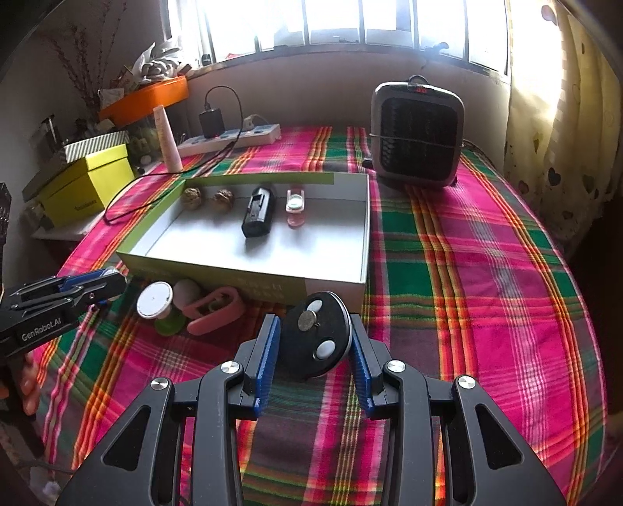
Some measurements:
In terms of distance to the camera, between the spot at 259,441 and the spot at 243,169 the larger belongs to the spot at 243,169.
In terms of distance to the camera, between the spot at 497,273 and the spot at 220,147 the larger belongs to the spot at 220,147.
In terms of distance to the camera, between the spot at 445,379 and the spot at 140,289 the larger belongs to the spot at 140,289.
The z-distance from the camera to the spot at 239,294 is 0.178 m.
